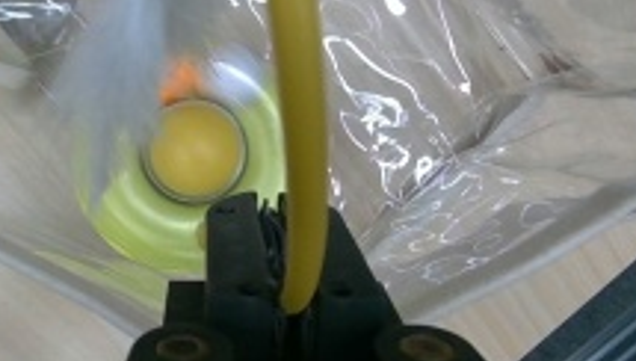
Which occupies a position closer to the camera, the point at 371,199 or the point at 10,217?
the point at 10,217

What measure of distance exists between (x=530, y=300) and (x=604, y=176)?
0.263 feet

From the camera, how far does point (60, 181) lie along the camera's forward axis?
0.297 m

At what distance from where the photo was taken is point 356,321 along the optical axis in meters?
0.081

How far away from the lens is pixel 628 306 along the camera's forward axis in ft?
4.097

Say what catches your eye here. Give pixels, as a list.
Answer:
- white feather (125, 42)
- disc (178, 199)
- thin yellow rod (300, 75)

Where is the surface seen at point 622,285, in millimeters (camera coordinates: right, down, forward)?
(532, 189, 1237)

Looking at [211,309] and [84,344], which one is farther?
[84,344]

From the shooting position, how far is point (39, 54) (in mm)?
281

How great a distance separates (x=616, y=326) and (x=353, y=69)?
1.100 meters

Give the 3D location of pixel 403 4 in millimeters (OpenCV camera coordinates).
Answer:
(41, -88, 336)

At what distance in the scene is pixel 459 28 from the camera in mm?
347

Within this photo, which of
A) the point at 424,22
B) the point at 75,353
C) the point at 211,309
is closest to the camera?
the point at 211,309

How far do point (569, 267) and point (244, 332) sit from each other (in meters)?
0.353

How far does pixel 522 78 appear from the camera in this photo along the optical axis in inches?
14.22

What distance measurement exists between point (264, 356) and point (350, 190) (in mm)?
263

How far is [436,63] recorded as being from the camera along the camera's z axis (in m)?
0.346

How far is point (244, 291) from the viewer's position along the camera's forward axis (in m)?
0.082
